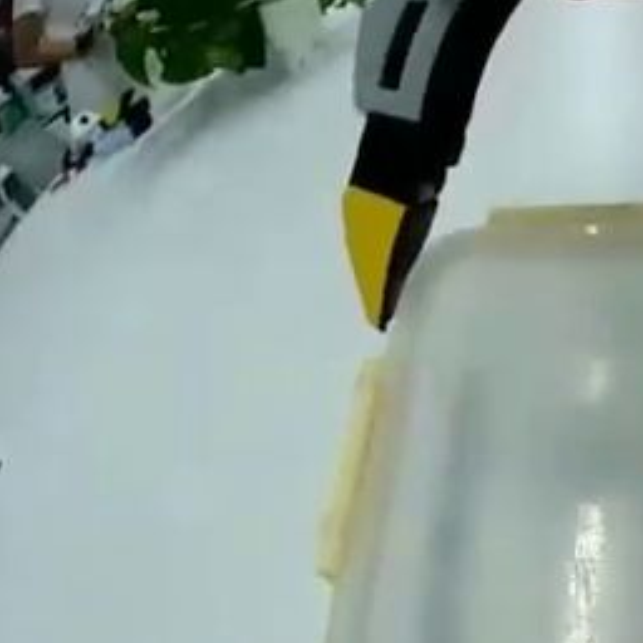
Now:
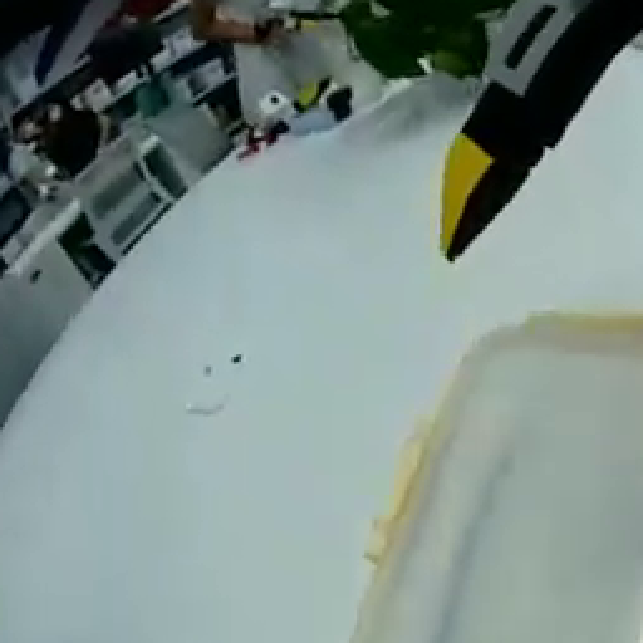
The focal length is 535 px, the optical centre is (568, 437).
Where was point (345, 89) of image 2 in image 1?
[143, 99]
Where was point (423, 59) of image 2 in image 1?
[204, 56]
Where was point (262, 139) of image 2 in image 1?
[74, 165]
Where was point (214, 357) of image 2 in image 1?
out of view
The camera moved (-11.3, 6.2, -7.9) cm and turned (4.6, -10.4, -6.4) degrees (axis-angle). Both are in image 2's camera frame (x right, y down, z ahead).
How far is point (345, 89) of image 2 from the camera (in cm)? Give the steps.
In image 1: (143, 99)
Lens distortion: too large to triangulate
Depth by eye ≈ 73.4 cm
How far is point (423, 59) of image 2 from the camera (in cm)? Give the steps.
In image 1: (204, 56)
Lens distortion: too large to triangulate
Depth by eye ≈ 63.2 cm
